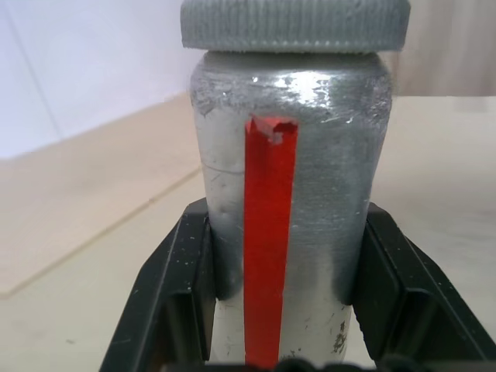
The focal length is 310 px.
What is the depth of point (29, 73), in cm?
53.7
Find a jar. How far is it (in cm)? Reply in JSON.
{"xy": [310, 155], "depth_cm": 5.9}
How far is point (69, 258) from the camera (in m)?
0.258
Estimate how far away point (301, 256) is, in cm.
6.7
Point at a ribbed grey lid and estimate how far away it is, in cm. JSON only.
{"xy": [294, 22], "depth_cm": 5.3}
